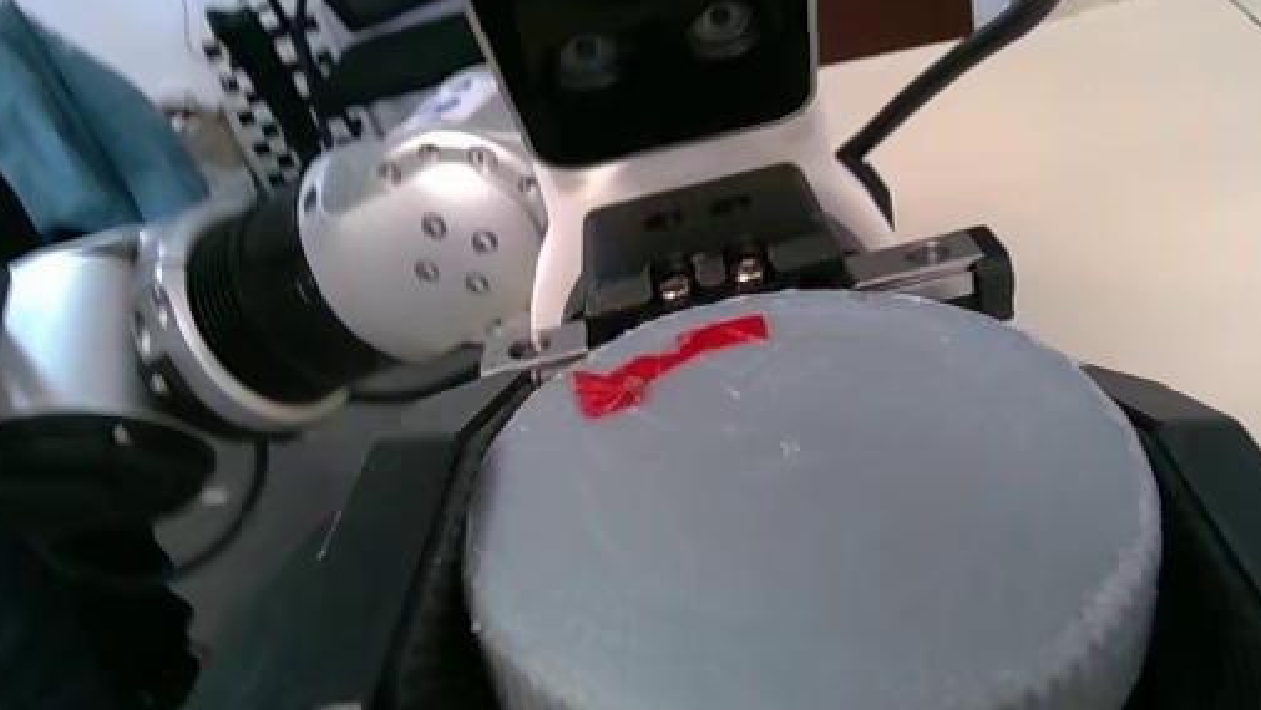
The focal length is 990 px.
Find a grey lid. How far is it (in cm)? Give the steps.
Pixel: (816, 596)
Edge pixels: (469, 570), (1155, 570)
Size in the image = 1155 - 469 = 686 px
Physical size ~ 4.5 cm
Depth = focal length * physical size / size in the image = 990 * 4.5 / 686 = 6.5 cm
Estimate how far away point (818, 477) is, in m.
0.070
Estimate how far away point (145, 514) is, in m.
0.269
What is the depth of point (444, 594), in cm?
6.6
